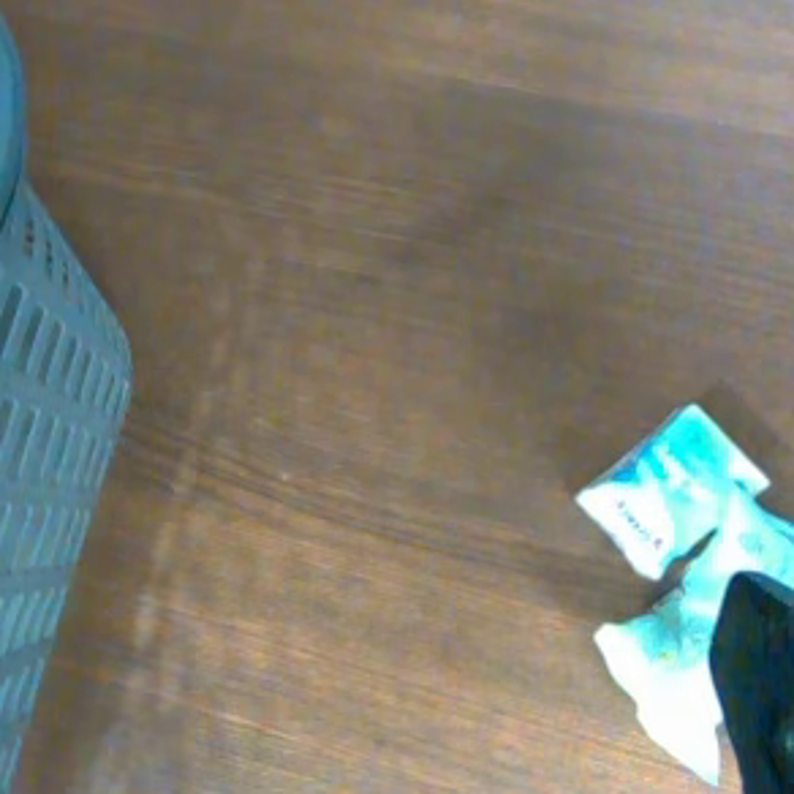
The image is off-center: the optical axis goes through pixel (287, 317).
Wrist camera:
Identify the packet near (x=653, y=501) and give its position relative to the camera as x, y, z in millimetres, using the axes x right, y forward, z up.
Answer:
(175, 418, -87)
